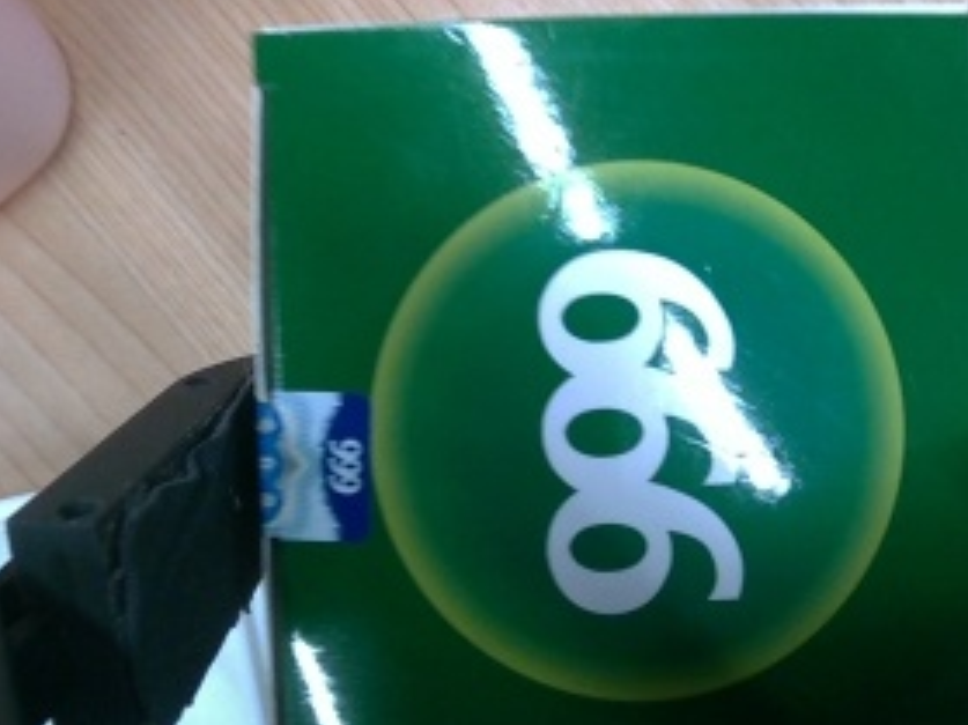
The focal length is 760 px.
Let's figure out how wide the small blue label is. (Unit: meters) Roughly is fine. Number only.
=> 0.01
At what distance from the camera does the green box appear (meters)? Roughly is fine. Number only.
=> 0.08
Tell me the distance from the viewpoint to the small blue label. (Unit: meters) Roughly is fine. Number only.
=> 0.08
